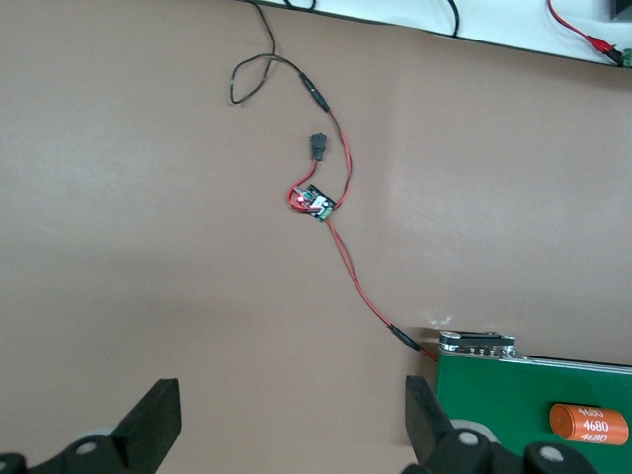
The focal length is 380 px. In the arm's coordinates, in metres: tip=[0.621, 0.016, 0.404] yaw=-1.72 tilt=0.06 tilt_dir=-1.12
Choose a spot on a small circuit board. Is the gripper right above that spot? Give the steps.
Small circuit board: pixel (314, 199)
Spot straight below the gripper: (299, 268)
Offset right in the image: about 0.023 m
Offset up in the image: about 0.102 m
Image right, in the arm's axes = (cos(yaw), sin(yaw)) = (cos(-1.72), sin(-1.72)) = (-0.149, -0.989)
Image up, in the arm's axes = (-sin(yaw), cos(yaw)) = (0.989, -0.149)
Move = offset right * image right + offset up * image up = 0.023 * (-0.149, -0.989) + 0.102 * (0.989, -0.149) = (0.097, -0.038) m
Goal = tip + move = (0.621, 0.016) + (0.097, -0.038) = (0.718, -0.022) m
Length of the move = sqrt(0.097^2 + (-0.038)^2) = 0.104 m
Lined up (within 0.02 m)? 0.104 >= 0.02, so no
